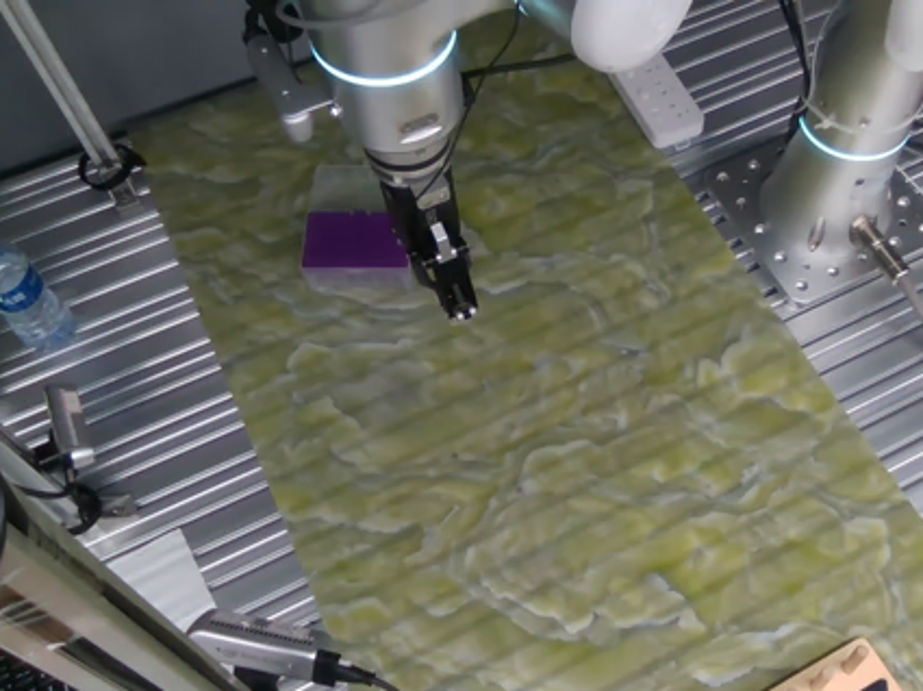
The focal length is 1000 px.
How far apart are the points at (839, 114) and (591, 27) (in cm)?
49.2
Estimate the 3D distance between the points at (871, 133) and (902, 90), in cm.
6.1
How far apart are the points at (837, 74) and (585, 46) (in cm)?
45.7
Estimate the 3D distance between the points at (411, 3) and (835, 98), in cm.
53.6
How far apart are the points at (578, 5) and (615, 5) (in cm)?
2.4
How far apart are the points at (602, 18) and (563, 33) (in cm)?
3.8
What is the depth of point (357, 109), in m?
0.710
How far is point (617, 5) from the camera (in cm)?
61.0
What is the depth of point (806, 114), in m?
1.082
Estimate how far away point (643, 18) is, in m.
0.630
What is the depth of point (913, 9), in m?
0.884
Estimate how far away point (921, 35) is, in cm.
92.1
